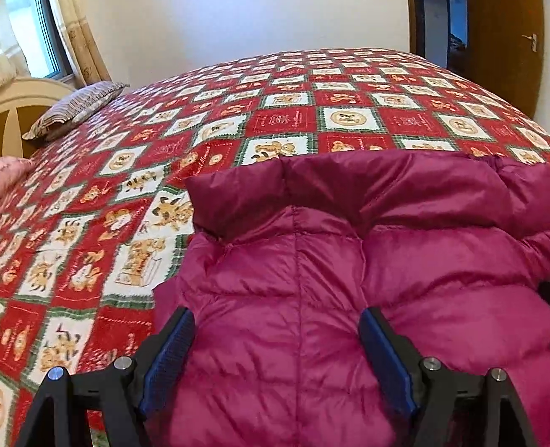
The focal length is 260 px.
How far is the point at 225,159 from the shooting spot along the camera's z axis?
306 mm

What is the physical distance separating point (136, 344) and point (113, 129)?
65.7 cm

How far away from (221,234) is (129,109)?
85.1 cm

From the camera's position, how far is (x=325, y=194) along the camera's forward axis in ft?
0.503

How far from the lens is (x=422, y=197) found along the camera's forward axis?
0.136 meters

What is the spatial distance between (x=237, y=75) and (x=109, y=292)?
77.4 centimetres

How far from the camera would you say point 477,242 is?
11.4 centimetres

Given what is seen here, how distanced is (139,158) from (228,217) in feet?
1.052

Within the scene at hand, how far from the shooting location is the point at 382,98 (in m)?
0.404

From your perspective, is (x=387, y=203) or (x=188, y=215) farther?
(x=188, y=215)

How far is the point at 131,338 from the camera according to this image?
151 millimetres

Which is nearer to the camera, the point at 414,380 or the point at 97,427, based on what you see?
the point at 414,380

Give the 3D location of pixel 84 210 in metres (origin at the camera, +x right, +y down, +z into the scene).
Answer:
(-0.283, -0.025, 0.308)

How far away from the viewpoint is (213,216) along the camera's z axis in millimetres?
165

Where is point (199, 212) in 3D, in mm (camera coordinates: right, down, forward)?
(-50, -8, 167)

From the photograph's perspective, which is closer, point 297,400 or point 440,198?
point 297,400

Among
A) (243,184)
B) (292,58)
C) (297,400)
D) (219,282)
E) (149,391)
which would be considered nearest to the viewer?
(149,391)

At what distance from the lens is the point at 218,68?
3.242 ft

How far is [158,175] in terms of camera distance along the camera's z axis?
1.069 ft

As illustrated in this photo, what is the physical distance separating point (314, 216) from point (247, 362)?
92 millimetres

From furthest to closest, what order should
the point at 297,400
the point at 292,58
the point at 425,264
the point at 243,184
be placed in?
1. the point at 292,58
2. the point at 243,184
3. the point at 425,264
4. the point at 297,400

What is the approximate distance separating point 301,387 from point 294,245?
0.079 meters

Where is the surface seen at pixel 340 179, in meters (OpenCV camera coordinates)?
(0.038, -0.026, 0.149)
